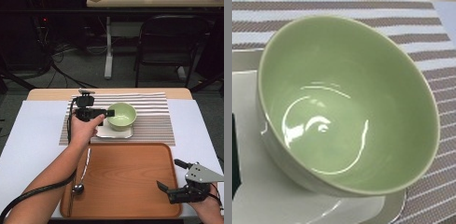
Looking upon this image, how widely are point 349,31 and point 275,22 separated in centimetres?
8.8

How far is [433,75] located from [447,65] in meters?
0.03

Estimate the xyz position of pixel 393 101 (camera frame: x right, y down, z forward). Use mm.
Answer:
(37, -7, 239)

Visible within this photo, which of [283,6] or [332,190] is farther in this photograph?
[283,6]

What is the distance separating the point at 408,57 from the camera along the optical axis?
0.23 m

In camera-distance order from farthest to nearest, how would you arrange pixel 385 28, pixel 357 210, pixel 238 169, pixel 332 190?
pixel 385 28 → pixel 357 210 → pixel 332 190 → pixel 238 169

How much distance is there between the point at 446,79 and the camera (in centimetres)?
34.6

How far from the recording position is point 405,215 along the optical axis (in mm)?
243

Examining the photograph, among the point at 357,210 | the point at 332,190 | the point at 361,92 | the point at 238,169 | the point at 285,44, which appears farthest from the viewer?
the point at 361,92

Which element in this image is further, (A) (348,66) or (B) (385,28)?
(B) (385,28)

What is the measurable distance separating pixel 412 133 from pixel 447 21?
238 mm

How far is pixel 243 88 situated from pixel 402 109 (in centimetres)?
11.9

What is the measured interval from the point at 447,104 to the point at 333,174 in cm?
15.8

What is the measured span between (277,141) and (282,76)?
71 millimetres

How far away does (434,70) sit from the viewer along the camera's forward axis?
1.132ft

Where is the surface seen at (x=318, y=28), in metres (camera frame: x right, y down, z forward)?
(-0.017, -0.055, 0.215)

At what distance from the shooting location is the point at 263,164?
8.40 inches

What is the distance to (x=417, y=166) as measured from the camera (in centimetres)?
19.2

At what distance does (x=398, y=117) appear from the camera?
0.24m

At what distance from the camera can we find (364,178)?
21.4 centimetres

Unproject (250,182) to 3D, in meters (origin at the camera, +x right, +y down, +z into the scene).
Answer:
(-0.061, 0.046, 0.204)

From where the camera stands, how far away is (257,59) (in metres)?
0.24

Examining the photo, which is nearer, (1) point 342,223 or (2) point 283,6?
(1) point 342,223
